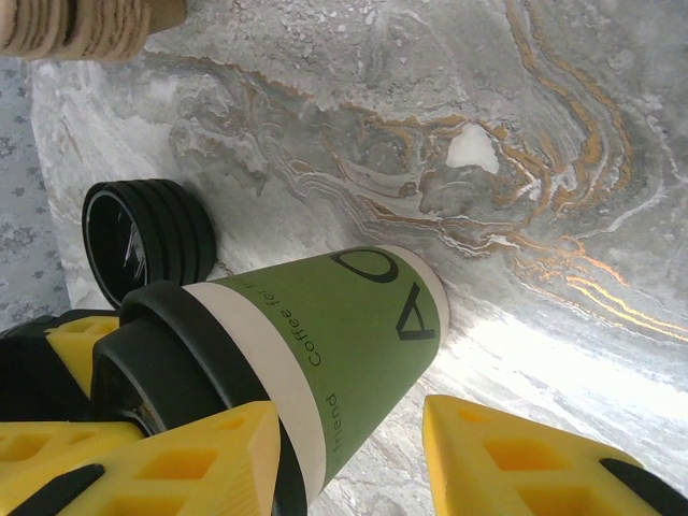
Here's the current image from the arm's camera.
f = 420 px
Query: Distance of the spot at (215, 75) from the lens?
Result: 9.8 in
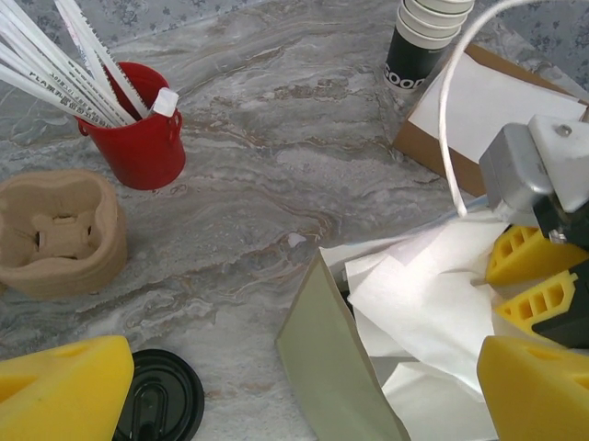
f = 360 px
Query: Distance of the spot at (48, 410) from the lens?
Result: 2.6 in
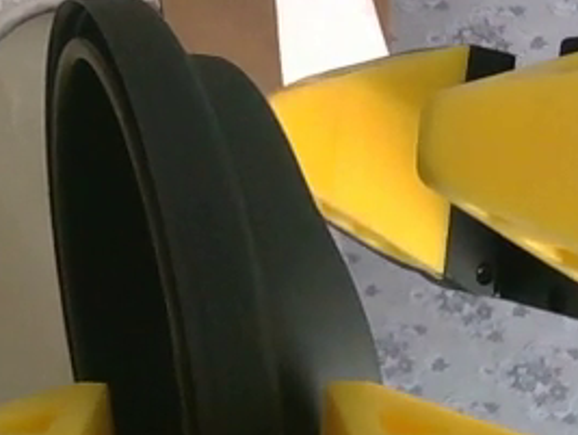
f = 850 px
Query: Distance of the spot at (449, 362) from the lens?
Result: 31.3 in
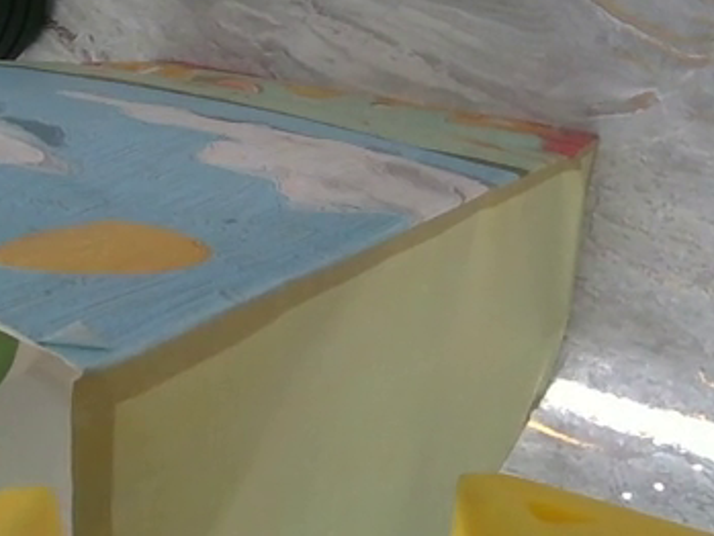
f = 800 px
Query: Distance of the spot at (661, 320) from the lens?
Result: 12.2 in
